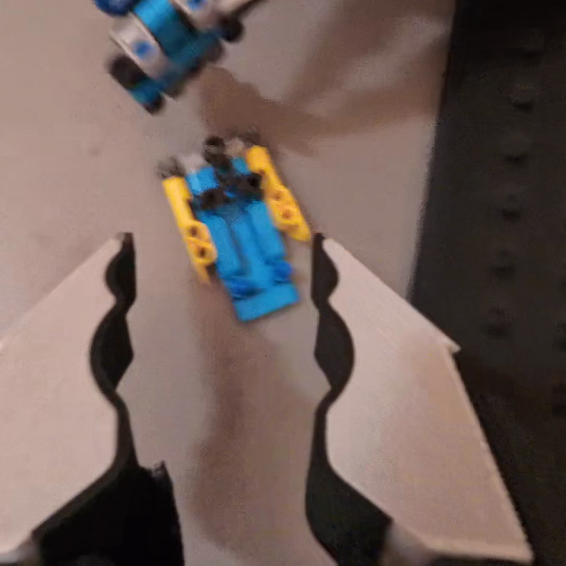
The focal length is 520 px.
### What is the distance between the camera and pixel (316, 217)?
8 inches.

### What is the distance between the camera and pixel (541, 247)?
8 inches.

### What is the distance between the camera and pixel (322, 526)?
3 inches.

